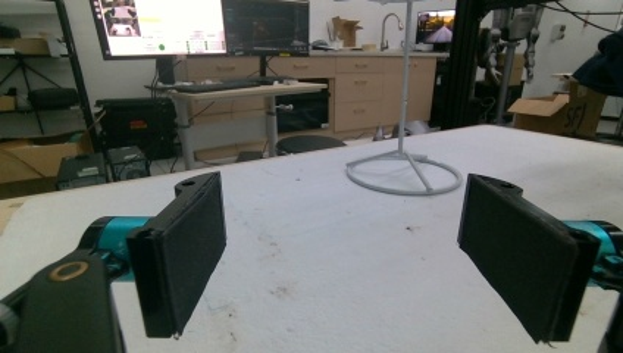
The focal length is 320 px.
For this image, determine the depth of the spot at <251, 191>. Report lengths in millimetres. 363 millimetres, roughly.
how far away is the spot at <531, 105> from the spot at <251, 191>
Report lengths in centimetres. Estimated: 178.4 centimetres.
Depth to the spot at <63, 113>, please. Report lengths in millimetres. Estimated at 2530 millimetres.
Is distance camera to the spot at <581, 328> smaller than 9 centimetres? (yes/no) No.
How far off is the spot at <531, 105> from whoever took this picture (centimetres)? Looks like 162.8 centimetres.
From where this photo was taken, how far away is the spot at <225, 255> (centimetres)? About 23.8 centimetres.
